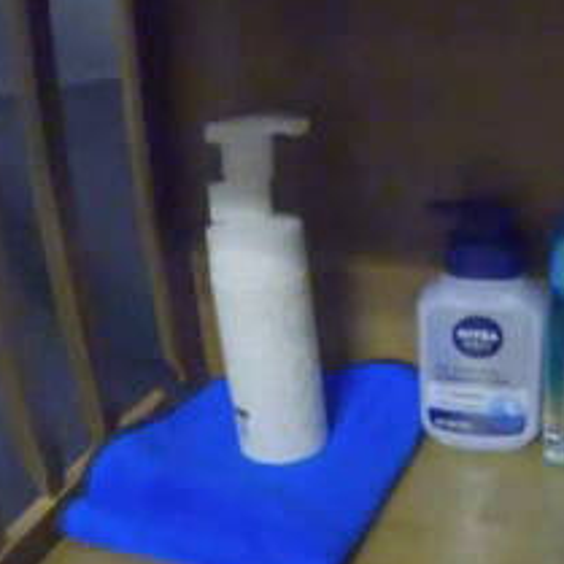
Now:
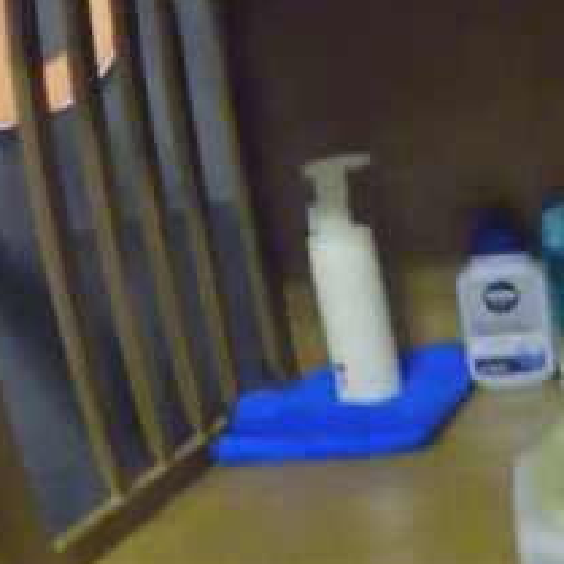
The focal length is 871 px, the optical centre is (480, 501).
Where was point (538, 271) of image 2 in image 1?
[536, 309]
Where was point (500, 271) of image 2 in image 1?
[482, 302]
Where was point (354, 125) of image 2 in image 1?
[304, 52]
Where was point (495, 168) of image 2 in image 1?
[499, 153]
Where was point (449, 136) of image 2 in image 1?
[442, 85]
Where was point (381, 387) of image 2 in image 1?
[296, 444]
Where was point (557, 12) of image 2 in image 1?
out of view
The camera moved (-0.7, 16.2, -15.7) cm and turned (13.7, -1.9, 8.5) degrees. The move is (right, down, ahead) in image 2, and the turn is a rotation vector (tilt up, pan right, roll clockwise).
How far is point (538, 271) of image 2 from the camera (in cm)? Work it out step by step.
Same point in image 1: (536, 309)
Lens distortion: too large to triangulate
Depth by eye ≈ 54.6 cm
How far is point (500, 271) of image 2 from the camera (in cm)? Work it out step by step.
Same point in image 1: (482, 302)
Lens distortion: too large to triangulate
Depth by eye ≈ 54.5 cm
